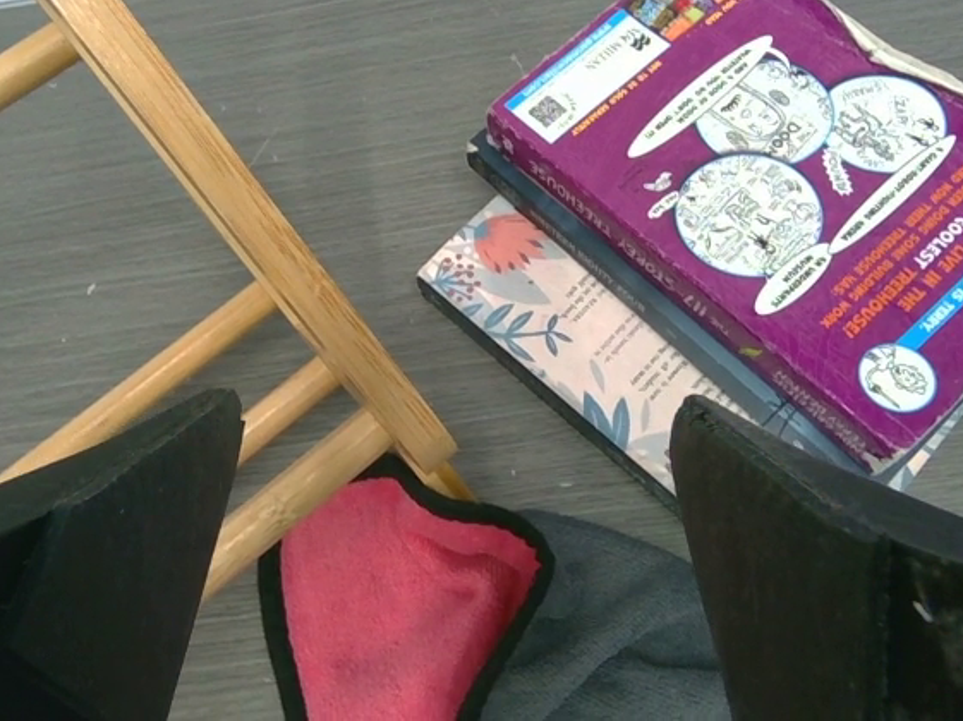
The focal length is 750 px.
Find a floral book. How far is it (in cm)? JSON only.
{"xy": [553, 328], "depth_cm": 30.4}
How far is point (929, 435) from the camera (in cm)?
24.4
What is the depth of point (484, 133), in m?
0.33
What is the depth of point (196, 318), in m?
0.35
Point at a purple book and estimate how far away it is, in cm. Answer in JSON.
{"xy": [811, 189], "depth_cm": 26.8}
